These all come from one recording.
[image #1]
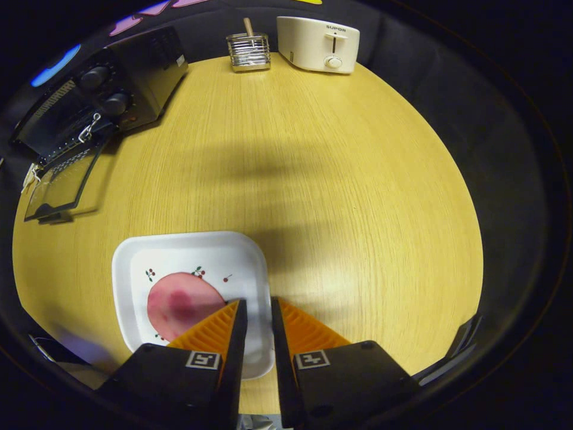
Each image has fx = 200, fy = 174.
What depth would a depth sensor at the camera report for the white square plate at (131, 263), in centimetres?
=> Approximately 15.4cm
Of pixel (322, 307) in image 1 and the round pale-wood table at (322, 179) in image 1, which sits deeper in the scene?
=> The round pale-wood table at (322, 179) in image 1
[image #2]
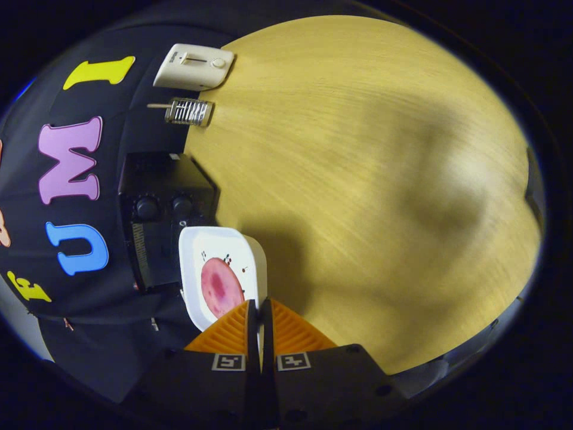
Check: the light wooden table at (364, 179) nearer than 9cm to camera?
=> No
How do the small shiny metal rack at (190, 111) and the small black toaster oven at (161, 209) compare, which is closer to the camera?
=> The small black toaster oven
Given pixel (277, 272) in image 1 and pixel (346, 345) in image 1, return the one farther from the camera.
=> Pixel (277, 272) in image 1
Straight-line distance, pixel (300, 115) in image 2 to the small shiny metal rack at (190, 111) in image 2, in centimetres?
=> Approximately 30.3cm
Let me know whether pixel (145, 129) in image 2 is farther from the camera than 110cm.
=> No
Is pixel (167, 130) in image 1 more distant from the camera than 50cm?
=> No
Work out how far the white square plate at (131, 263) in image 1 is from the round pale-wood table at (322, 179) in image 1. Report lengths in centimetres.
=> Approximately 23.1cm
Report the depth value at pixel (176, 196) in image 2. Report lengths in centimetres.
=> Approximately 29.5cm
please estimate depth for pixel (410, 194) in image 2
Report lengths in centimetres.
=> Approximately 15.0cm
